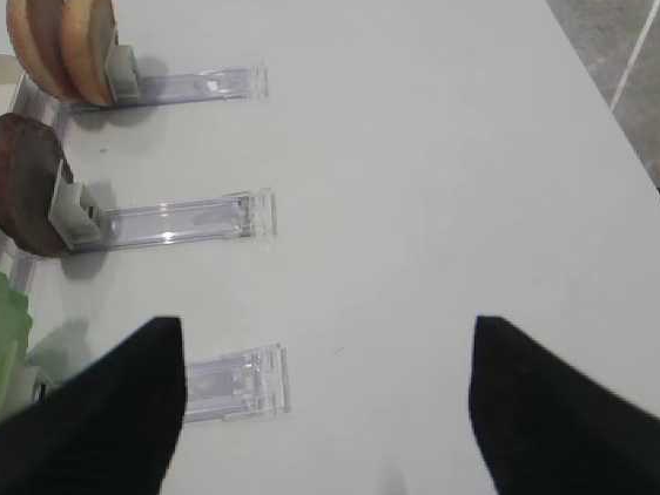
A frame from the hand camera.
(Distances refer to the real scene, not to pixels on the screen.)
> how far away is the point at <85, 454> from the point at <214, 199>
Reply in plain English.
~0.331 m
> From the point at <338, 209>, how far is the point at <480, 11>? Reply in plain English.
Roughly 0.278 m.
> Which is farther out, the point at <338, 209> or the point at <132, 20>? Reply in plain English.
the point at <132, 20>
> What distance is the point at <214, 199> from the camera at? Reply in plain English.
0.396 m from the camera.
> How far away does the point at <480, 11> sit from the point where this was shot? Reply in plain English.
0.536 m from the camera.
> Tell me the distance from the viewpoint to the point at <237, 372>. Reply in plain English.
Its depth is about 0.318 m.
